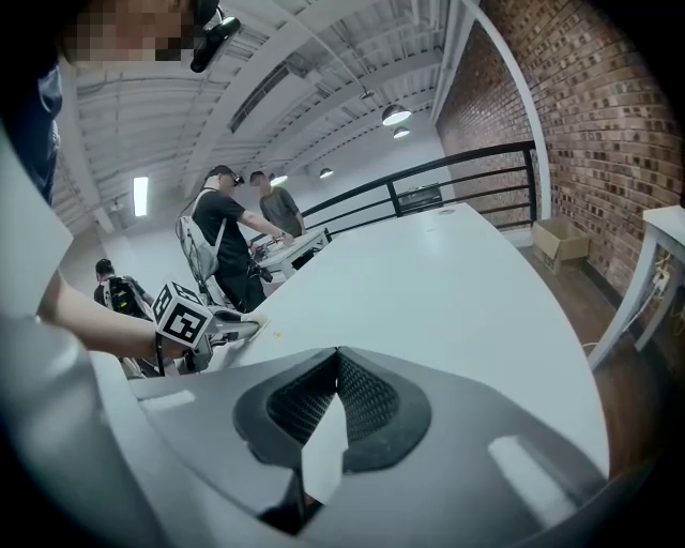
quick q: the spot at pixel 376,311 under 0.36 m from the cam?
Yes.

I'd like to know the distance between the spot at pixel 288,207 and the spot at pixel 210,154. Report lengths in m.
Around 2.75 m.

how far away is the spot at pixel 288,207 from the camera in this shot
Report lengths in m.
1.59 m, roughly.

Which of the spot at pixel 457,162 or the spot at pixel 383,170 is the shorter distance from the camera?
That's the spot at pixel 457,162.

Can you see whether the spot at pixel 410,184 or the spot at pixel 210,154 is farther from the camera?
The spot at pixel 410,184 is the more distant one.

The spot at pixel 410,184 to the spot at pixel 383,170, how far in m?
The distance is about 1.04 m.

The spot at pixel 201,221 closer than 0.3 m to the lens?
No.

